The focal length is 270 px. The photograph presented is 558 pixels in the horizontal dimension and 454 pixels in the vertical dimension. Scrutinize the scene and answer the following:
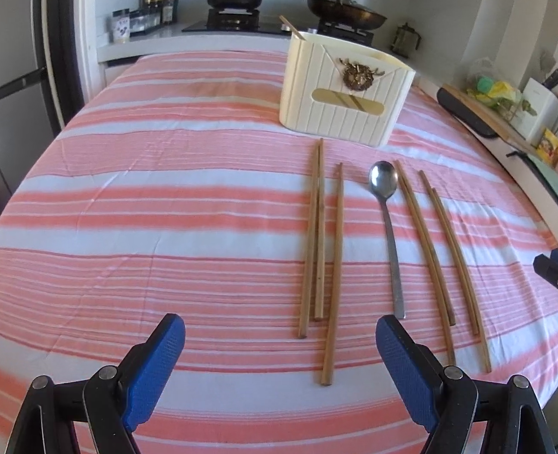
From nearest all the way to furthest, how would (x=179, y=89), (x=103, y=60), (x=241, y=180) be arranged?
(x=241, y=180) < (x=179, y=89) < (x=103, y=60)

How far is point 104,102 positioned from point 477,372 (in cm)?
60.7

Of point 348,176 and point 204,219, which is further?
point 348,176

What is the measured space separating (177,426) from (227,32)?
2.825 feet

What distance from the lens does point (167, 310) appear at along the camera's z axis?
0.517ft

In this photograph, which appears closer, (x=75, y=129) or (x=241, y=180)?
(x=241, y=180)

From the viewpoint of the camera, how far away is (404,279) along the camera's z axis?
20.4 centimetres

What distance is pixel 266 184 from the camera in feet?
0.84

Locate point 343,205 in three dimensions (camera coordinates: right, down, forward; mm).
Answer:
(62, -21, 252)

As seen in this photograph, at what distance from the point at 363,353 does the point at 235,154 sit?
23.1cm

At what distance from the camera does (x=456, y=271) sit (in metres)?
0.22

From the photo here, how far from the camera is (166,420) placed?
0.11 metres

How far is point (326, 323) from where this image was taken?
0.17 metres

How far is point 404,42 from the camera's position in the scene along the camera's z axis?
969 mm

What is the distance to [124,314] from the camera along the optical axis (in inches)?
5.86

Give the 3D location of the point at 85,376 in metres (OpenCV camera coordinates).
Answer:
(-0.122, 0.090, 0.114)

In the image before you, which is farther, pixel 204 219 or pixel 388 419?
pixel 204 219

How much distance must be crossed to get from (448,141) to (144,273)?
0.56 metres

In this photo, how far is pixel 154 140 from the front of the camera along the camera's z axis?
0.28 meters

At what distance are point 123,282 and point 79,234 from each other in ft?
0.23

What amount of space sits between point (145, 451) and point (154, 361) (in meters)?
0.08

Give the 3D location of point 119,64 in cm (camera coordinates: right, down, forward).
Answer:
(-47.3, -49.6, 58.3)

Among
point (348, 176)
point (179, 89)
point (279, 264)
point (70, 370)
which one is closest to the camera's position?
point (70, 370)
